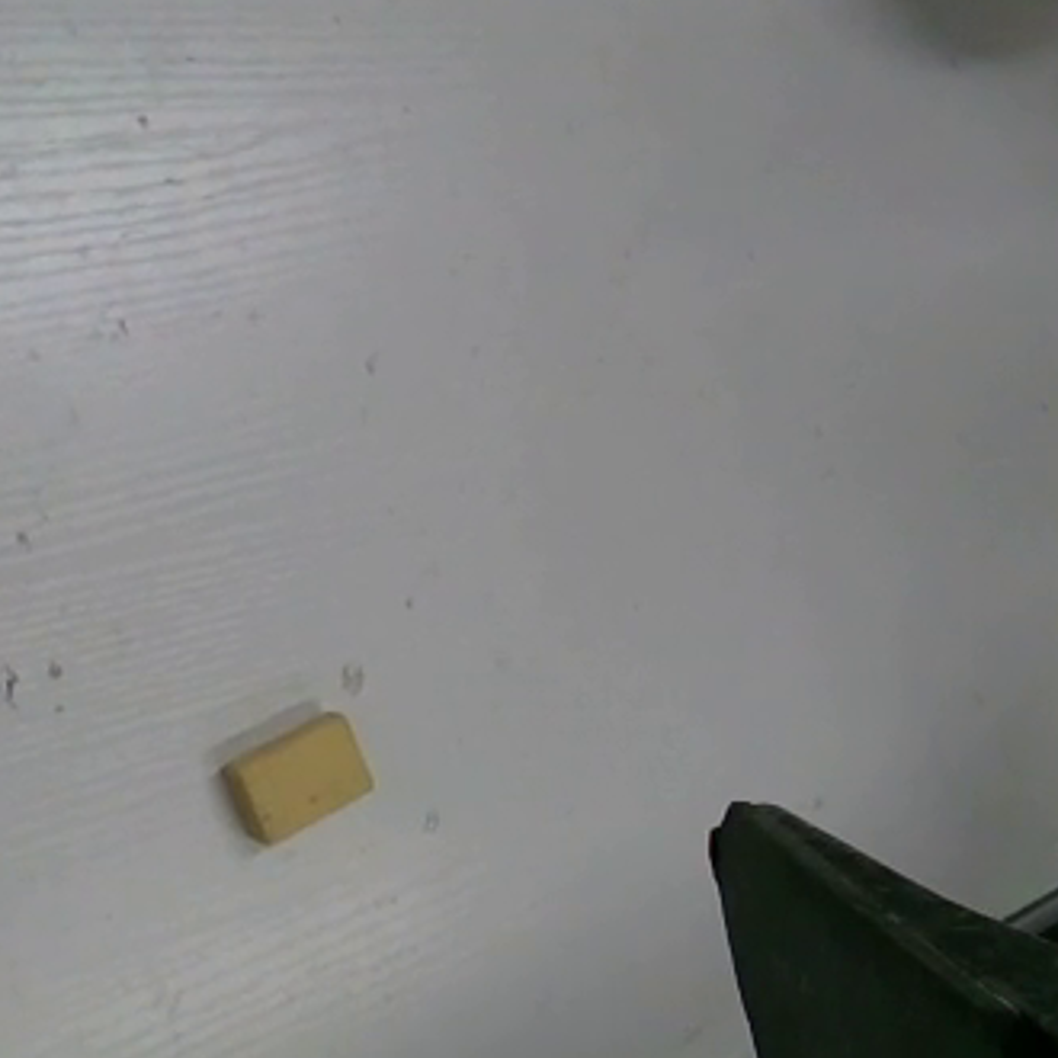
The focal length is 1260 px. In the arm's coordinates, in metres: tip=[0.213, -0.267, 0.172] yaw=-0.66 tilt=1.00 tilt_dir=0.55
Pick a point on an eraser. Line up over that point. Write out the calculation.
Eraser: pixel (299, 777)
Where the gripper would land: (32, 774)
Error right in the picture ≈ 0.064 m
Error up in the picture ≈ -0.001 m
Picture right, in the arm's axes = (cos(yaw), sin(yaw)) = (cos(-0.66), sin(-0.66)) = (0.790, -0.613)
Picture up, in the arm's axes = (-sin(yaw), cos(yaw)) = (0.613, 0.790)
Move = error right * picture right + error up * picture up = 0.064 * (0.790, -0.613) + (-0.001) * (0.613, 0.790) = (0.050, -0.040) m
Goal = tip + move = (0.213, -0.267) + (0.050, -0.040) = (0.263, -0.307) m
Distance to move = sqrt(0.050^2 + (-0.040)^2) = 0.064 m
Lined up already (within 0.02 m)? 0.064 >= 0.02, so no
